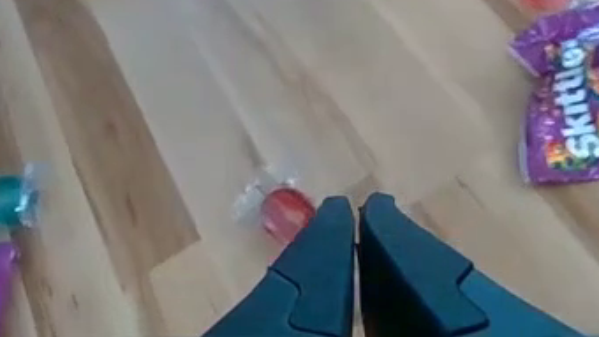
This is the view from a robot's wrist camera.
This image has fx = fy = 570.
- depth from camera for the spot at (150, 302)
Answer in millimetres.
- 264mm
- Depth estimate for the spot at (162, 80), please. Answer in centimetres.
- 31.2cm
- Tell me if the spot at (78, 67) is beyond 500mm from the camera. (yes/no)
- no
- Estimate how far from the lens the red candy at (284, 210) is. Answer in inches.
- 10.4in
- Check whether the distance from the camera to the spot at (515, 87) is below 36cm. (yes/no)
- yes
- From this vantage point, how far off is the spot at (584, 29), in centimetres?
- 24.9cm
